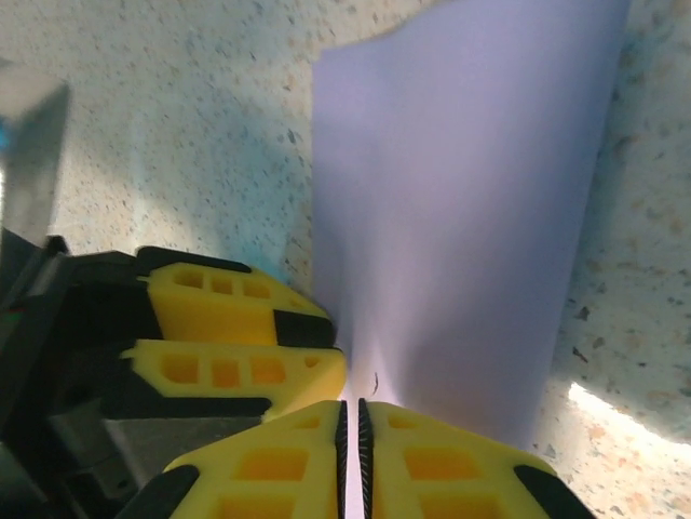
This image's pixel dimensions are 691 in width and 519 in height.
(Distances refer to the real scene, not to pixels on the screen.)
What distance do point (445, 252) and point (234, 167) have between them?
0.098 m

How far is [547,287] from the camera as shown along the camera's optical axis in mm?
101

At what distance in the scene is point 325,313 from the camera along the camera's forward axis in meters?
0.150

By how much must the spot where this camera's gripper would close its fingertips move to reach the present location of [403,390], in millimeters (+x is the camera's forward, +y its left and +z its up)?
(42, -17, -6)

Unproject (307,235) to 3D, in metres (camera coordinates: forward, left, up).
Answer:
(0.152, 0.014, 0.010)

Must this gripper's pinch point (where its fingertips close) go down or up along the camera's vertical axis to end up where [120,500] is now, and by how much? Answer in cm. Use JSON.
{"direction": "down", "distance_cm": 2.9}

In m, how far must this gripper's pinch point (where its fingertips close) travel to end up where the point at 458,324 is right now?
0.043

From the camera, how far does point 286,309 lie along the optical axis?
0.469 feet

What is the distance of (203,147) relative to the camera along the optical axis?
0.604ft

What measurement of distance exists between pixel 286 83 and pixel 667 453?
0.146 m

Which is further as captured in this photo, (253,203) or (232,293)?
(253,203)

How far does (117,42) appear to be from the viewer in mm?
217

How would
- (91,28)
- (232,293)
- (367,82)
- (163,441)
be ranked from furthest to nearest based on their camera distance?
1. (91,28)
2. (232,293)
3. (367,82)
4. (163,441)

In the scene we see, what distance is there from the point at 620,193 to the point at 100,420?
0.125 m

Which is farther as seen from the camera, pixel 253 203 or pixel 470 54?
pixel 253 203

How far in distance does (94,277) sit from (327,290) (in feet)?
0.241

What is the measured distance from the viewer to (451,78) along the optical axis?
0.104 m

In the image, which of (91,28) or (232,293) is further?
(91,28)

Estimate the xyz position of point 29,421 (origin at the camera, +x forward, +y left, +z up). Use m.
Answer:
(0.091, 0.069, -0.034)

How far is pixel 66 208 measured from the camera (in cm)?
32.7

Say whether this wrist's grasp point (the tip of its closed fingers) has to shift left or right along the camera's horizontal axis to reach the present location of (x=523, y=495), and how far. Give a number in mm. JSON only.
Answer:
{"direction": "right", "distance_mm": 22}

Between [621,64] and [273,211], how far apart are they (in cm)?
11.6

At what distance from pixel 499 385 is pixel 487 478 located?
0.196ft

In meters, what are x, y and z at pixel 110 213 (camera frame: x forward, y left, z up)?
(0.269, 0.152, 0.032)

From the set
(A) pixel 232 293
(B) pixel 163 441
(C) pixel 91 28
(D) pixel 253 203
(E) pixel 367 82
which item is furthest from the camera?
(C) pixel 91 28

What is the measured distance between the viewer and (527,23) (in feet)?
0.296

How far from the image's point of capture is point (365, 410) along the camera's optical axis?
8.4 cm
